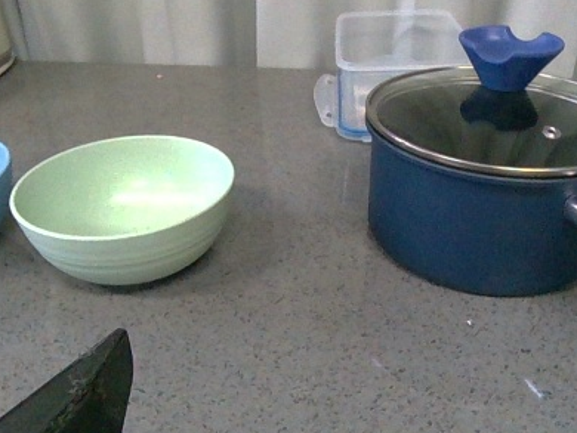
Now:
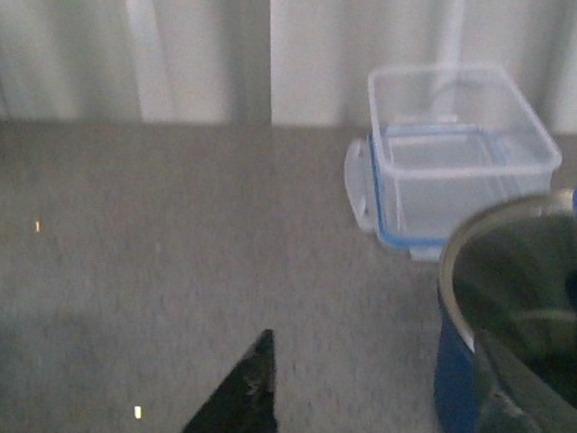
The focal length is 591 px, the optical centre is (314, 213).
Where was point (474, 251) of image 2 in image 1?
[395, 91]
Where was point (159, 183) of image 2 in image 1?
[158, 102]
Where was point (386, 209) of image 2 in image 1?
[344, 105]
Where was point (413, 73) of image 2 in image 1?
[375, 18]
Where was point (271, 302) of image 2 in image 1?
[246, 169]
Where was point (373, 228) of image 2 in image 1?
[334, 125]
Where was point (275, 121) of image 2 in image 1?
[260, 64]
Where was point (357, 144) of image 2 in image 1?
[326, 76]
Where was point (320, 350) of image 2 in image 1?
[283, 195]
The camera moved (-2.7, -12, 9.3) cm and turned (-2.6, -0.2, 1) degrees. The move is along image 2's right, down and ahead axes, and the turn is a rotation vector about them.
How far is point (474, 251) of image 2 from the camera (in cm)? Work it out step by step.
Match in image 1: (395, 91)
Lens distortion: small
With the camera's turn undone = (395, 91) rotated by (2.6, 0.2, -1) degrees = (396, 61)
Disparity in y = 61 - 251 = -190 px
Pixels from centre = 61 - 213 = -152 px
Depth = (focal length * move down - pixels from centre * move ahead) / disparity = (591 * (-12) - (-152) * 9.3) / (-190) = (-7092 - (-1413.6)) / (-190) = -5678.4 / (-190) = 29.9 cm
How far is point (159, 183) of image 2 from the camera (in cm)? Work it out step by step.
Match in image 1: (158, 102)
Lens distortion: small
With the camera's turn undone = (158, 102) rotated by (2.6, 0.2, -1) degrees = (157, 77)
Disparity in y = 77 - 183 = -106 px
Pixels from centre = 77 - 213 = -136 px
Depth = (focal length * move down - pixels from centre * move ahead) / disparity = (591 * (-12) - (-136) * 9.3) / (-106) = (-7092 - (-1264.8)) / (-106) = -5827.2 / (-106) = 55.0 cm
